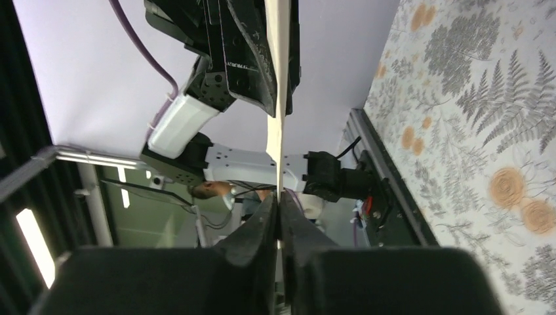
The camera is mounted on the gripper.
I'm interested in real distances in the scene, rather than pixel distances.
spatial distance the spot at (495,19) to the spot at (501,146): 6.0in.
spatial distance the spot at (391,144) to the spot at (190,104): 14.6in.
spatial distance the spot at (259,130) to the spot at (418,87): 19.8in.
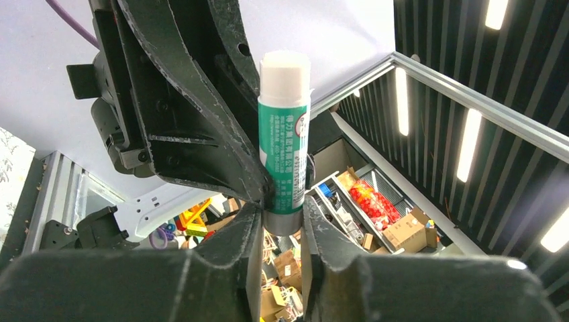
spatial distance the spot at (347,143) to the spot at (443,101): 78.3in.
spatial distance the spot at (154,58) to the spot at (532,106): 117.4in.
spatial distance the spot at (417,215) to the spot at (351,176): 43.8in.
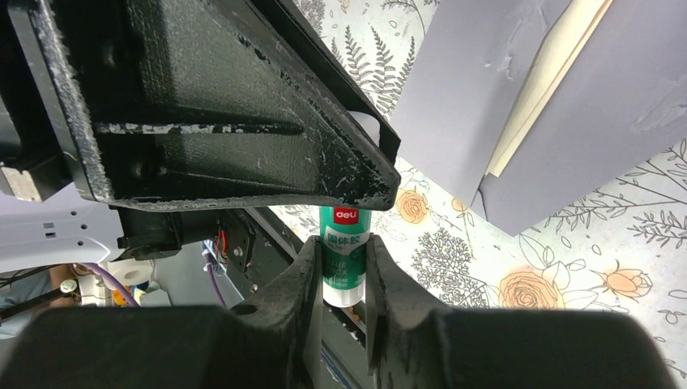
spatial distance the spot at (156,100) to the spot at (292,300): 2.5in.
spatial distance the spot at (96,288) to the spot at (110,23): 56.9in.
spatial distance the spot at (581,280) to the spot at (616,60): 4.9in.
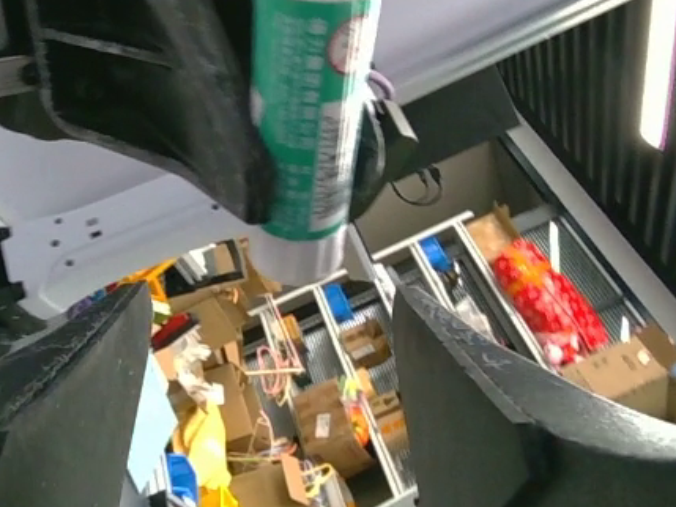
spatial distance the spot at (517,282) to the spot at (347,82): 165.5in.
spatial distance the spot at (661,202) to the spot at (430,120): 137.6in.
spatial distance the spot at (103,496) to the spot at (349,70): 3.1in.
